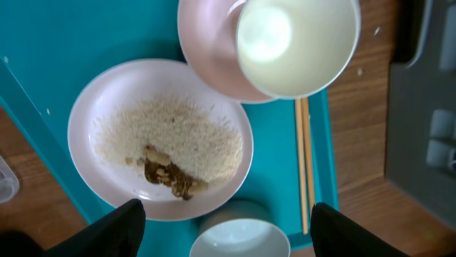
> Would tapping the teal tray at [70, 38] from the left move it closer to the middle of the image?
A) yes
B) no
A
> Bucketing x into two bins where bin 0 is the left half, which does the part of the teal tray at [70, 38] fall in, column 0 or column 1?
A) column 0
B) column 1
A
